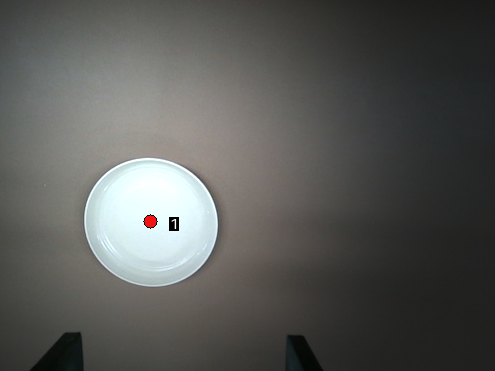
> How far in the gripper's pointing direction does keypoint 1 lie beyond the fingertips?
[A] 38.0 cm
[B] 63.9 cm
[A] 38.0 cm
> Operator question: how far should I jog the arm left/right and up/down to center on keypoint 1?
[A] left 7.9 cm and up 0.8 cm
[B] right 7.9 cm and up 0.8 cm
[A] left 7.9 cm and up 0.8 cm
